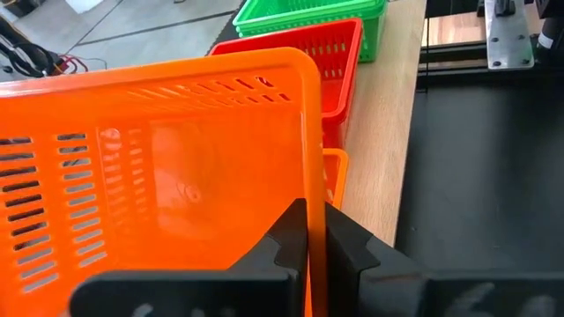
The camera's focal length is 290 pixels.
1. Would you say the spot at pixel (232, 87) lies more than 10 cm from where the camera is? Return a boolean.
True
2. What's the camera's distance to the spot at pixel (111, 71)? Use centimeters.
8.9
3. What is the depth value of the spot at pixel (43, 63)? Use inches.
104.1
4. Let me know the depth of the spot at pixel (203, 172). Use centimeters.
18.4
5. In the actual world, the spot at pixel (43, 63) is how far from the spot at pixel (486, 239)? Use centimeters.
355.0
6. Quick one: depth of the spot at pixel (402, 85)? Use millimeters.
266
